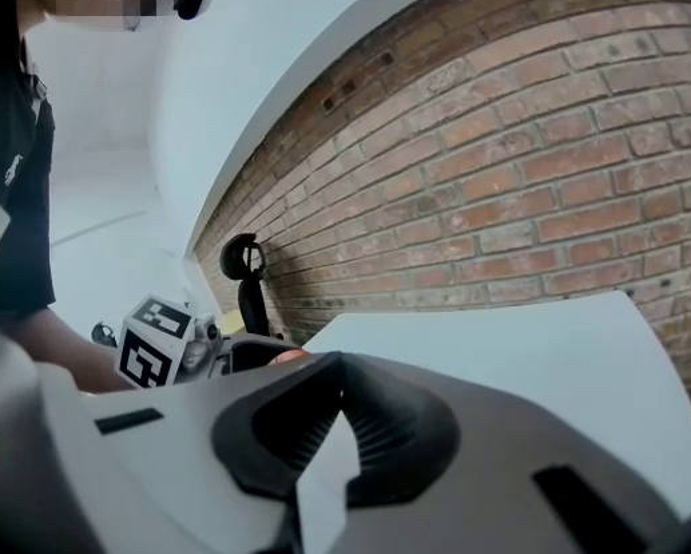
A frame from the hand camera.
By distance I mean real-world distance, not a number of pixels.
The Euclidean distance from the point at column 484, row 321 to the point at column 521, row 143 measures 36.0 centimetres.
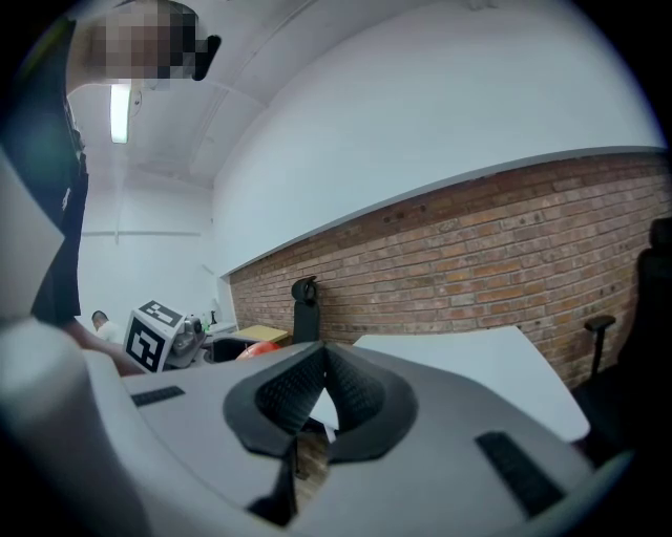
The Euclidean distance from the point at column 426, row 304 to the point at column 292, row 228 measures 88.9 centimetres.
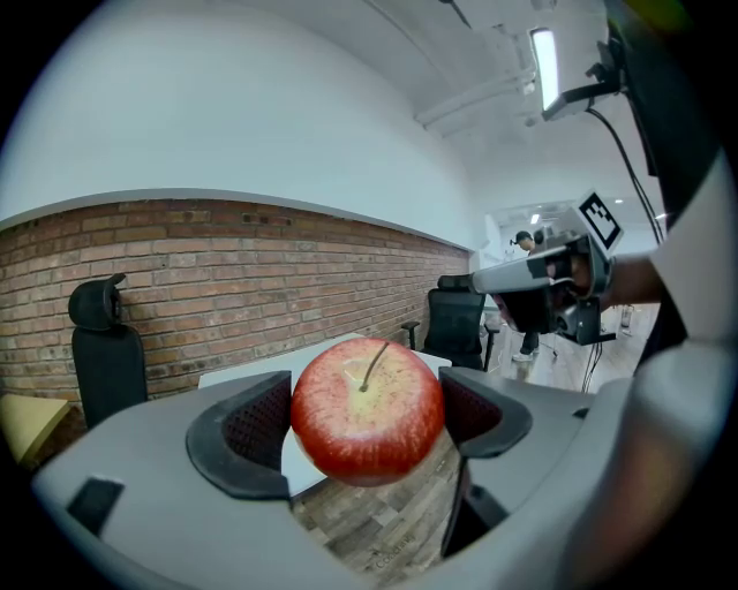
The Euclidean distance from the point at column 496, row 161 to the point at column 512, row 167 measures 31.5 centimetres.
